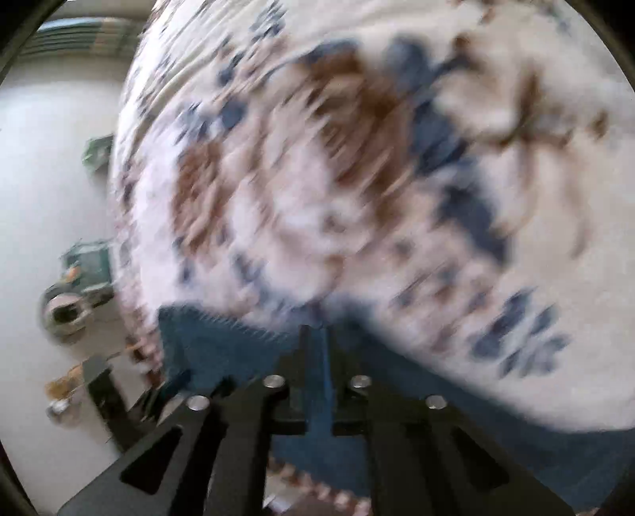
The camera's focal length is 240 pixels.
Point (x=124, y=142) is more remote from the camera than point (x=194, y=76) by 105 mm.
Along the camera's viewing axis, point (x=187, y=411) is 59 mm out.
